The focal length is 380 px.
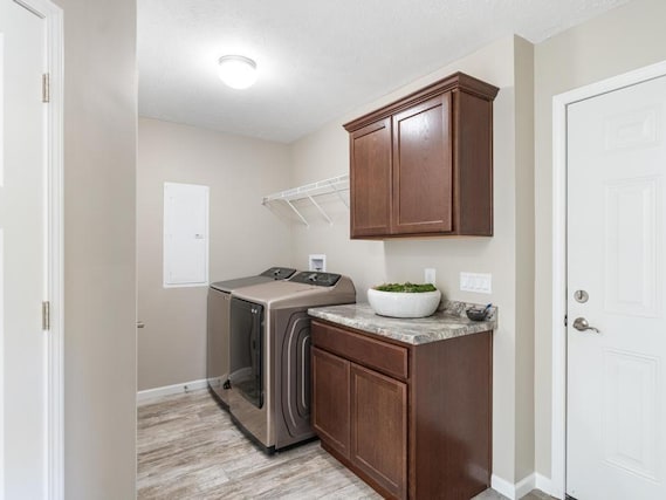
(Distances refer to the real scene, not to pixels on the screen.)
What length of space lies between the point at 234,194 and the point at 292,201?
57 centimetres

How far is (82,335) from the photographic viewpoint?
136 cm

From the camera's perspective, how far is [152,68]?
95.5 inches

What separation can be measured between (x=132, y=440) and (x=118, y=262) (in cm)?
71

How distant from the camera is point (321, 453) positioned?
2.47 m

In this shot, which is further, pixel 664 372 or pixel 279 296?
pixel 279 296

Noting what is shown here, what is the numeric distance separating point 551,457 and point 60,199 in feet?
8.27

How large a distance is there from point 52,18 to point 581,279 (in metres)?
2.44

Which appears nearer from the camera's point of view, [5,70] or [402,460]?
[5,70]

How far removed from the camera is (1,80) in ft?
3.77

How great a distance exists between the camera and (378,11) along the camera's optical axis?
1812mm

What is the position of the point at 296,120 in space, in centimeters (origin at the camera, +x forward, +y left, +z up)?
(336, 32, 115)

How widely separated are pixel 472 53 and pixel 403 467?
2.25m

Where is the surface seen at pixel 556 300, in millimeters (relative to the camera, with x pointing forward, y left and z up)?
(1954, -1174, -264)

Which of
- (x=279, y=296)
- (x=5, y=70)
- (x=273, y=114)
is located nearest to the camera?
(x=5, y=70)

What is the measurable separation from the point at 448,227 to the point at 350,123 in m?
1.08

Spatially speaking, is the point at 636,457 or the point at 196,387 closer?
the point at 636,457

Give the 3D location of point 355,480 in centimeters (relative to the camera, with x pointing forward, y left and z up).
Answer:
(216, -13, -131)

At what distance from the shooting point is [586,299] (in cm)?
187

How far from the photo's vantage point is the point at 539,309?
203 cm

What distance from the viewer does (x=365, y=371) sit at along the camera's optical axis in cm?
202

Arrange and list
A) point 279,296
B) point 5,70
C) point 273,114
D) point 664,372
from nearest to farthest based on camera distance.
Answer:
point 5,70, point 664,372, point 279,296, point 273,114

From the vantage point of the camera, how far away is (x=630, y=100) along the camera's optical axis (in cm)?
171
